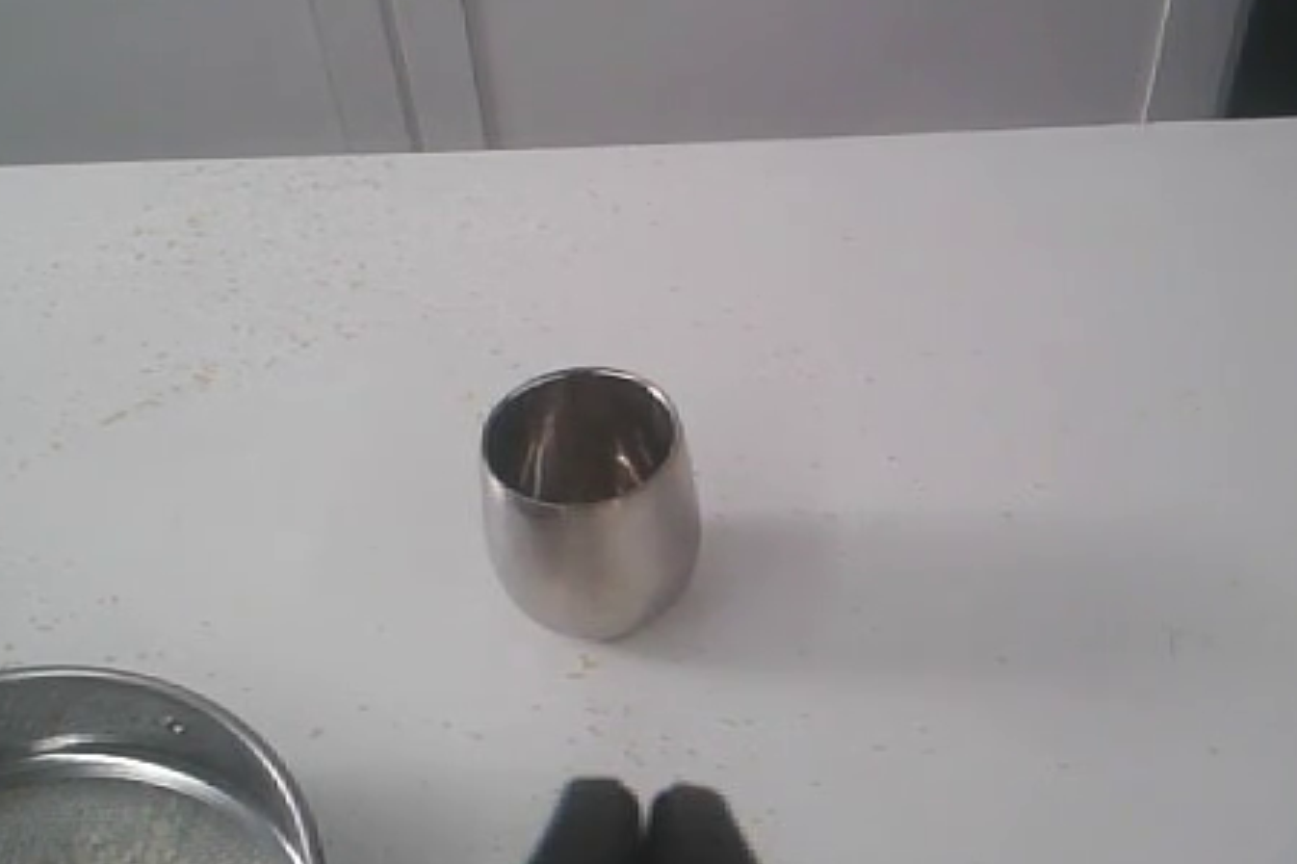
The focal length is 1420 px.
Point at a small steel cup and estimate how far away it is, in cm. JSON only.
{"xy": [584, 463], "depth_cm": 50.3}
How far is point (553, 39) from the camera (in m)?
1.114
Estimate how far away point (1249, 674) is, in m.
0.469
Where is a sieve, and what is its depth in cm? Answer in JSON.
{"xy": [53, 848], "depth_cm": 46.0}
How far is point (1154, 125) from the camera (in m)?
0.693
